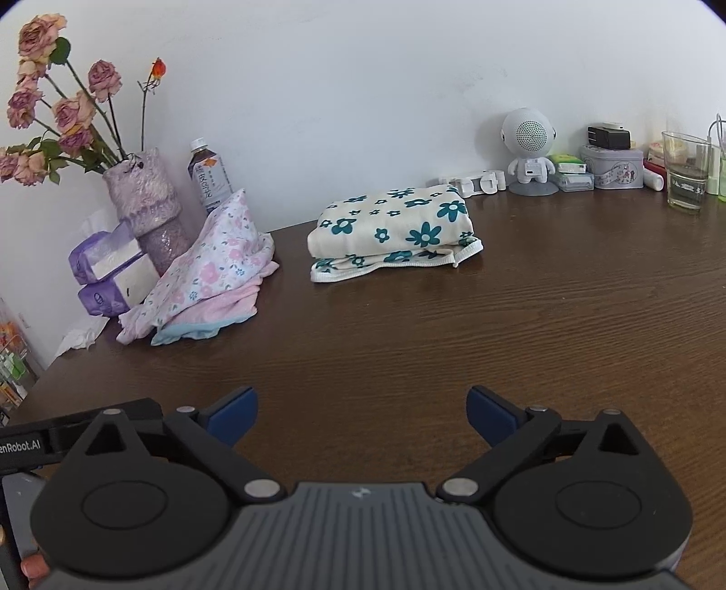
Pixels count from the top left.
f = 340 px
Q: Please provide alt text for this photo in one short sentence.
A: A gripper faces a wooden table holding patterned cloths, a vase of flowers and assorted small items against a white wall.
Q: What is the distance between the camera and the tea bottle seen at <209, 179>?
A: Around 511 mm.
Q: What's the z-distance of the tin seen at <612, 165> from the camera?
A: Around 389 mm.
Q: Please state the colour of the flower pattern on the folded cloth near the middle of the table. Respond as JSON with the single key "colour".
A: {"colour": "teal"}
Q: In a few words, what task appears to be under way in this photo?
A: Possibly handling or folding cloths
